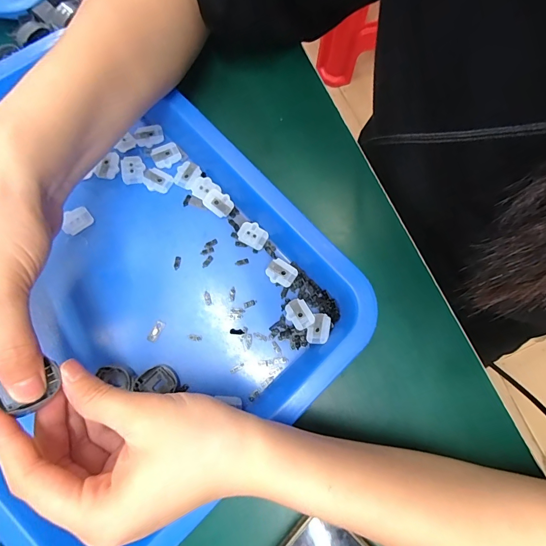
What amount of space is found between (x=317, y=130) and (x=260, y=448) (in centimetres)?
23.7

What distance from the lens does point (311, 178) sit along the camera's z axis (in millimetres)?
288

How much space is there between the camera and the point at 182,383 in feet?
0.81

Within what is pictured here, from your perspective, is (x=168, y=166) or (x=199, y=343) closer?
(x=199, y=343)

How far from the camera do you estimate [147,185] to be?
0.27 metres

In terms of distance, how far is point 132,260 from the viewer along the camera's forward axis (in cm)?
26.6

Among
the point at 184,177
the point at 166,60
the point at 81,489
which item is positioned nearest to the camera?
the point at 81,489

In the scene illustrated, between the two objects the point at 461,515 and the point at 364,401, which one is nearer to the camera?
the point at 461,515

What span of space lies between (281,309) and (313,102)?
6.83 inches

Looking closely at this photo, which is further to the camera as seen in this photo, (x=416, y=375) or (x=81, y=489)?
(x=416, y=375)

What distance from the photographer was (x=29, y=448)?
0.526 ft

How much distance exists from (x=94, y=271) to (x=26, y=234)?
10.3cm

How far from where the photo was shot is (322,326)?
0.806 feet

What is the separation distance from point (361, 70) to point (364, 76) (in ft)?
0.07

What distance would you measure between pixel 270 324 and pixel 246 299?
2.5cm

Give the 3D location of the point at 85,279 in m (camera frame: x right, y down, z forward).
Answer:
(-0.136, 0.005, 0.259)

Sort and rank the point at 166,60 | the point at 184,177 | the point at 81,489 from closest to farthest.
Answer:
the point at 81,489 → the point at 166,60 → the point at 184,177

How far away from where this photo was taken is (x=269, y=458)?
172 millimetres

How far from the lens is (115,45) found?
0.669 ft

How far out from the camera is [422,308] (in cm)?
25.4

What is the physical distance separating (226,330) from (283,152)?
0.492 ft

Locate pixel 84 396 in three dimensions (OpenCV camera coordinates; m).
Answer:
(-0.095, 0.062, 0.180)

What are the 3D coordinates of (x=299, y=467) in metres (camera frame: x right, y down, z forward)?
(0.013, 0.095, 0.172)
